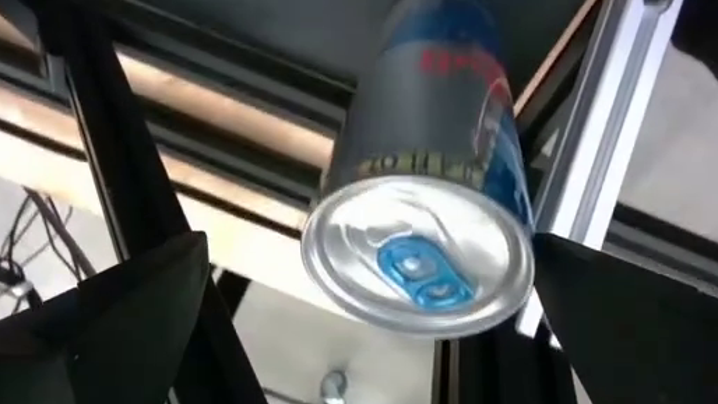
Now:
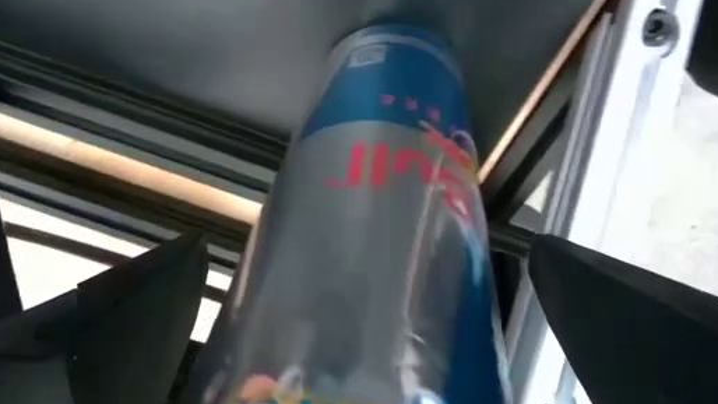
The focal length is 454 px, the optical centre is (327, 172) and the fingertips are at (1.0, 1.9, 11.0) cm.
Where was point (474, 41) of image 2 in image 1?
[506, 2]
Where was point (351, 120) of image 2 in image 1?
[418, 39]
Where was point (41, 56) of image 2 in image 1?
[159, 10]
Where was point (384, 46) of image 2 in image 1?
[436, 0]
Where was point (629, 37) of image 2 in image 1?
out of view
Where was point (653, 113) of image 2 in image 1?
[648, 59]
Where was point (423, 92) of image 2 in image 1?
[470, 28]
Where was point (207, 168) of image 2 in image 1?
[289, 106]
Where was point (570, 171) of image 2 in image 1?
[577, 114]
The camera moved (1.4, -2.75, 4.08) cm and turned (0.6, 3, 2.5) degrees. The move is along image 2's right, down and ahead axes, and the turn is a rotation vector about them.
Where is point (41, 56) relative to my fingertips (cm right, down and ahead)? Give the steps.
In image 1: (159, 10)
Lens distortion: small
Without the rotation = (159, 10) rotated by (-0.6, -3, -2.5) degrees = (125, 20)
Disparity in x = 125 − 41 = 84 px
Pixels from centre = 125 − 327 = -202 px
Depth = (focal length × move right − pixels from centre × move ahead) / disparity = (454 × 1.4 − (-202) × 4.08) / 84 = (635.6 − (-824.16)) / 84 = 1459.76 / 84 = 17.4 cm
Right of the camera = (x − centre x) × depth / focal length = (41 − 327) × 17.4 / 454 = -11.0 cm
Down from the camera = (y − centre y) × depth / focal length = (56 − 172) × 17.4 / 454 = -4.4 cm
Offset = (right, down, depth) − fingertips = (-11.0, -4.4, 17.4) − (1.0, 1.9, 11.0) = (-12.0, -6.3, 6.4) cm
Between the fingers? no
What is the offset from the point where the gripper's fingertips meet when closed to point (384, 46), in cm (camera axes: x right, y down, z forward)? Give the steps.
In image 1: (436, 0)
Lens distortion: small
Without the rotation = (436, 0) rotated by (-0.6, -3, -2.5) degrees = (403, 3)
Disparity in y = 3 − 46 = -43 px
Pixels from centre = 3 − 172 = -169 px
Depth = (focal length × move down − pixels from centre × move ahead) / disparity = (454 × (-2.75) − (-169) × 4.08) / (-43) = (-1248.5 − (-689.52)) / (-43) = -558.98 / (-43) = 13.0 cm
Right of the camera = (x − centre x) × depth / focal length = (384 − 327) × 13.0 / 454 = 1.6 cm
Down from the camera = (y − centre y) × depth / focal length = (46 − 172) × 13.0 / 454 = -3.6 cm
Offset = (right, down, depth) − fingertips = (1.6, -3.6, 13.0) − (1.0, 1.9, 11.0) = (0.6, -5.5, 2.0) cm
Between the fingers? no
